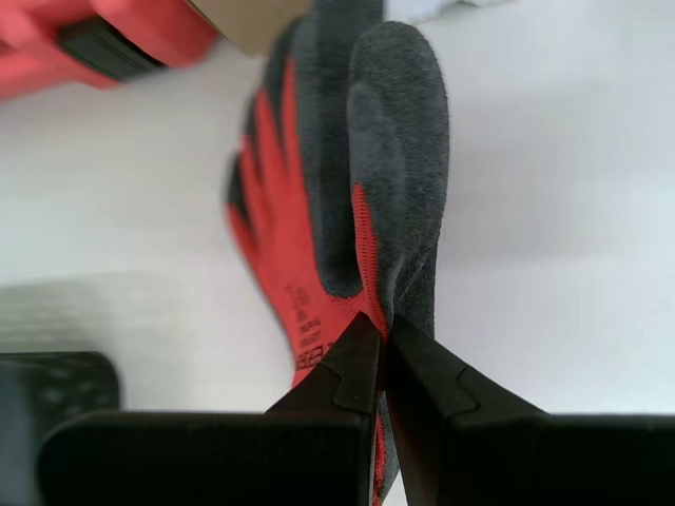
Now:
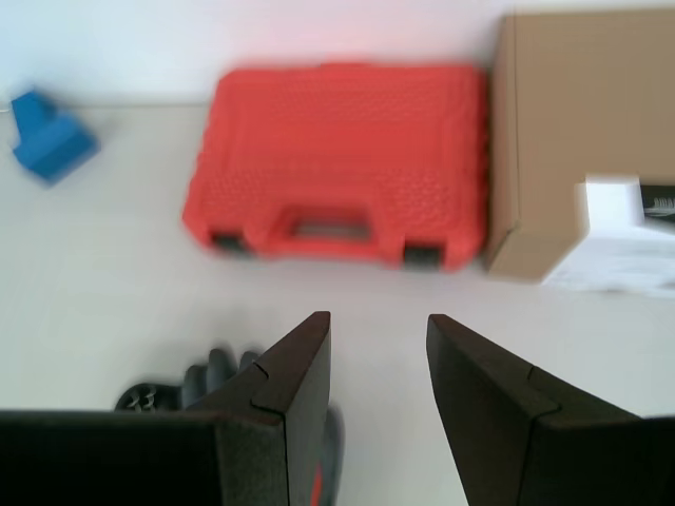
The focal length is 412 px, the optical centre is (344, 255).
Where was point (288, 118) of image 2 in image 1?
out of view
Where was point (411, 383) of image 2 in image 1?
[186, 281]
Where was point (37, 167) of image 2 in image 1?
out of view
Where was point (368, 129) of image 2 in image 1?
out of view
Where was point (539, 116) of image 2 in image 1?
out of view
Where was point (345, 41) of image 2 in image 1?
out of view
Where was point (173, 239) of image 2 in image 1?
out of view
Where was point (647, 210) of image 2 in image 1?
out of view
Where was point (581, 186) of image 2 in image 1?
out of view
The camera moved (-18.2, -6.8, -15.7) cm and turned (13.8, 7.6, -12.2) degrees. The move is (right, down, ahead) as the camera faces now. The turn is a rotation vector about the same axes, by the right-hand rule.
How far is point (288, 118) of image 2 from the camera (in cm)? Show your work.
Same point in image 1: out of view, so can't triangulate
Depth by eye ≈ 38.6 cm
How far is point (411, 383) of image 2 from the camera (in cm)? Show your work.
Same point in image 1: (186, 281)
Lens distortion: small
Corrected for the turn = (186, 281) rotated by (-13.8, -7.6, 12.2) degrees = (99, 344)
Disparity in x = 99 − 411 = -312 px
Pixels from centre = 99 − 344 = -245 px
Depth = (focal length × move right − pixels from centre × move ahead) ÷ disparity = (412 × (-18.2) − (-245) × (-15.7)) ÷ (-312) = (-7498.4 − 3846.5) ÷ (-312) = -11344.9 ÷ (-312) = 36.4 cm
